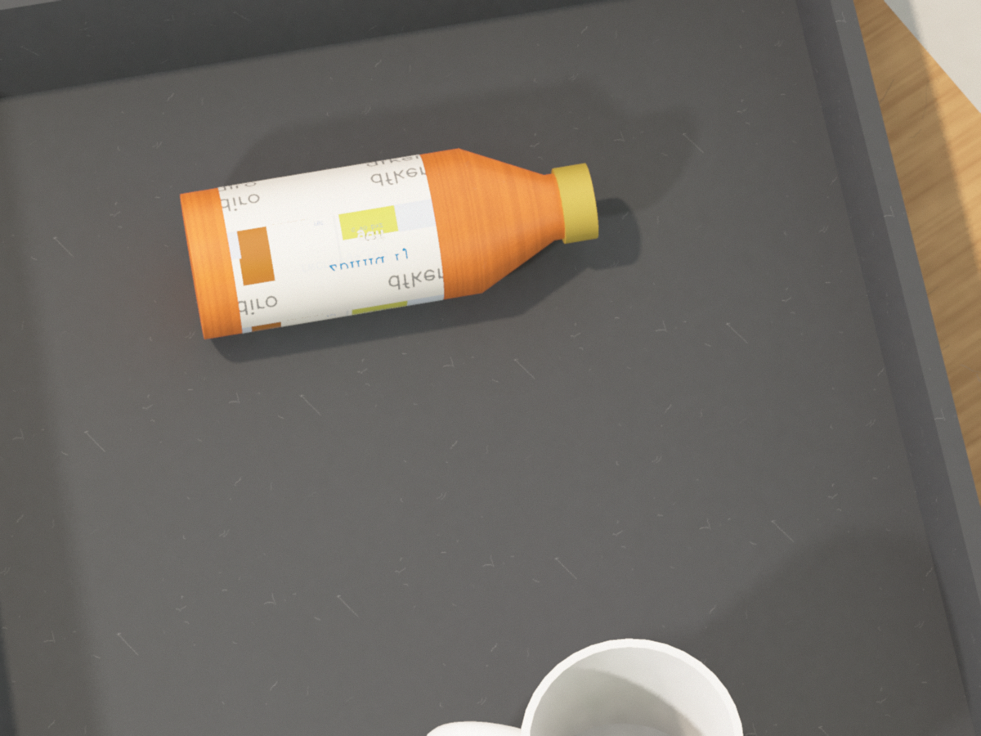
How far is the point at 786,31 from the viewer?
1724mm

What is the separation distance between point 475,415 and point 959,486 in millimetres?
202

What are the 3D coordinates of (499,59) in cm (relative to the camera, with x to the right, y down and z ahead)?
(0.4, -12.6, 171.8)

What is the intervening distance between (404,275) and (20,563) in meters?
0.186

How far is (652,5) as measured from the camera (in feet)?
5.670

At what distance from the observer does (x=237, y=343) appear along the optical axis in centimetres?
166.6

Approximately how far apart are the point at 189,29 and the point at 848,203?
273mm

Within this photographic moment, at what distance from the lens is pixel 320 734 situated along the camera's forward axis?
63.01 inches

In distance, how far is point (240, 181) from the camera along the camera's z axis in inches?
66.71

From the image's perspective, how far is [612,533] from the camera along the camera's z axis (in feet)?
5.362

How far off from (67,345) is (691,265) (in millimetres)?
250

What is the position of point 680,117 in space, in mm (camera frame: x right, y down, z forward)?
(77, -102, 1707)

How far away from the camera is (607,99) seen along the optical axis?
171.1 centimetres

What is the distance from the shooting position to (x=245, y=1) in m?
1.674
